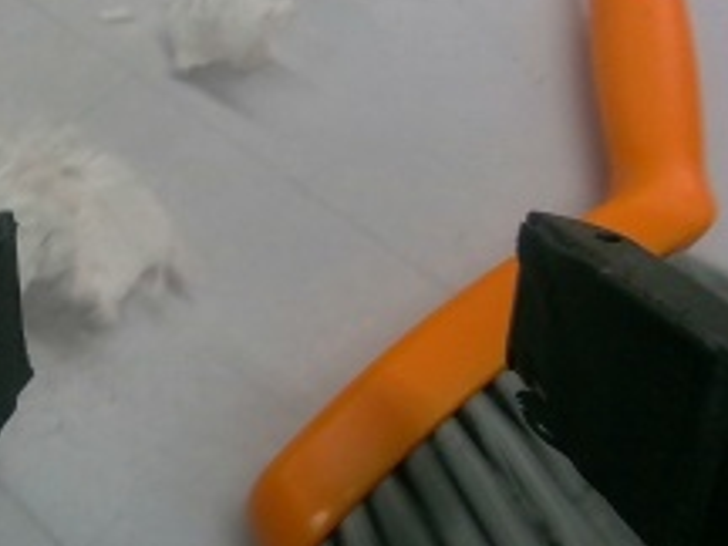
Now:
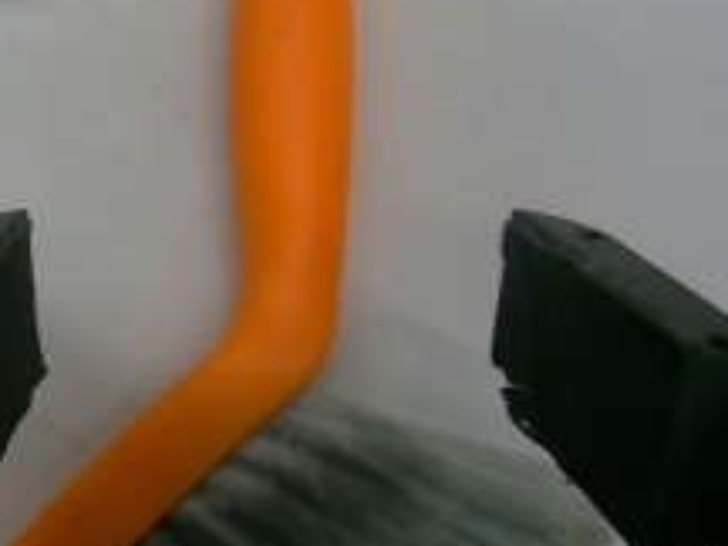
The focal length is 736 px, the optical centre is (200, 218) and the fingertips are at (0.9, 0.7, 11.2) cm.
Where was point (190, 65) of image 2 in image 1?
[541, 50]
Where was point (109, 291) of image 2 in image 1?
[475, 179]
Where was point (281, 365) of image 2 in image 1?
[682, 212]
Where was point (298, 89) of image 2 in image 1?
[655, 51]
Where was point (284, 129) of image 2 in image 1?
[646, 74]
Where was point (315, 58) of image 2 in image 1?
[666, 36]
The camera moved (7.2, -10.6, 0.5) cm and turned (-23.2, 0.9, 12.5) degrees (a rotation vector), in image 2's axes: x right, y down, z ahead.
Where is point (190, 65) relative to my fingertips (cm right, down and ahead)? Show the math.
In image 1: (541, 50)
Lens distortion: small
Without the rotation = (541, 50) rotated by (23.2, -0.9, -12.5) degrees = (512, -406)
Parallax in y = -406 - 65 = -471 px
Pixels from centre = -406 - 218 = -624 px
Depth = (focal length * move down - pixels from centre * move ahead) / parallax = (736 * (-10.6) - (-624) * 0.5) / (-471) = (-7801.6 - (-312)) / (-471) = -7489.6 / (-471) = 15.9 cm
Right of the camera = (x - centre x) * depth / focal length = (190 - 200) * 15.9 / 736 = -0.2 cm
Down from the camera = (y - centre y) * depth / focal length = (65 - 218) * 15.9 / 736 = -3.3 cm
Offset = (right, down, depth) - fingertips = (-0.2, -3.3, 15.9) - (0.9, 0.7, 11.2) = (-1.1, -4.0, 4.7) cm
Would the fingertips close on that exact spot? no
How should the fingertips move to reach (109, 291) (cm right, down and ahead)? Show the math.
In image 1: (475, 179)
Lens distortion: small
Without the rotation = (475, 179) rotated by (23.2, -0.9, -12.5) degrees = (445, -210)
Parallax in y = -210 - 291 = -501 px
Pixels from centre = -210 - 218 = -428 px
Depth = (focal length * move down - pixels from centre * move ahead) / parallax = (736 * (-10.6) - (-428) * 0.5) / (-501) = (-7801.6 - (-214)) / (-501) = -7587.6 / (-501) = 15.1 cm
Right of the camera = (x - centre x) * depth / focal length = (109 - 200) * 15.1 / 736 = -1.9 cm
Down from the camera = (y - centre y) * depth / focal length = (291 - 218) * 15.1 / 736 = 1.5 cm
Offset = (right, down, depth) - fingertips = (-1.9, 1.5, 15.1) - (0.9, 0.7, 11.2) = (-2.8, 0.8, 3.9) cm
Would the fingertips close on that exact spot? no
